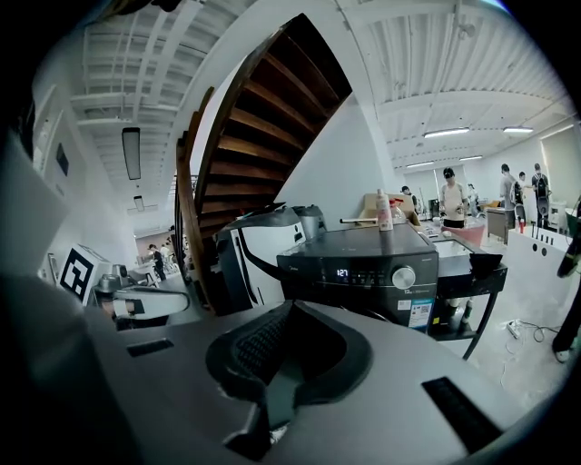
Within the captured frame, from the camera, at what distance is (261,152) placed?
1440mm

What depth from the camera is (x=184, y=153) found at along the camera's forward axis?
1257 millimetres

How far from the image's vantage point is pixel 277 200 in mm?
2228

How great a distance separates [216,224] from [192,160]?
2.962ft

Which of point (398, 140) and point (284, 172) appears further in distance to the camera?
point (398, 140)

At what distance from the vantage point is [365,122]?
53.58 inches

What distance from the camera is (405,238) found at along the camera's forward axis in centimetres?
44.4

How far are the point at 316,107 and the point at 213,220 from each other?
197.0 centimetres

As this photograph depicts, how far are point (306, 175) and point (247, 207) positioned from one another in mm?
985

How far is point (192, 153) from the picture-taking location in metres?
1.238

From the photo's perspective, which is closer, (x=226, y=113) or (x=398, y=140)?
(x=226, y=113)

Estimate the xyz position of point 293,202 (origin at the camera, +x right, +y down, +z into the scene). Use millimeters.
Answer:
(7, -477, 2106)

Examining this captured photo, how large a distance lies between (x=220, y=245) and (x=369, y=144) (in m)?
2.012

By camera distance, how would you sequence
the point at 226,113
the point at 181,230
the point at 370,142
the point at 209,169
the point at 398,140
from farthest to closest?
1. the point at 398,140
2. the point at 181,230
3. the point at 370,142
4. the point at 209,169
5. the point at 226,113

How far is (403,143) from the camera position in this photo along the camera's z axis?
109.88 inches

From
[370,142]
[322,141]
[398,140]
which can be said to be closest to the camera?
[370,142]

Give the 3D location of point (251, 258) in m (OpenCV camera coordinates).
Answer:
(-0.274, 0.165, 0.879)

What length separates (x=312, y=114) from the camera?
1426 mm

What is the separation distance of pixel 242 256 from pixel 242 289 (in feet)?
0.891

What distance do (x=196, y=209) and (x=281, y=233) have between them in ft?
4.159

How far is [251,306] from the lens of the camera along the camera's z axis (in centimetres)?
95.3

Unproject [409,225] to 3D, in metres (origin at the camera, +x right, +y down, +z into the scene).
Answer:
(0.632, -0.043, 0.612)

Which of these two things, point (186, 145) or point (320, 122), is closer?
point (186, 145)
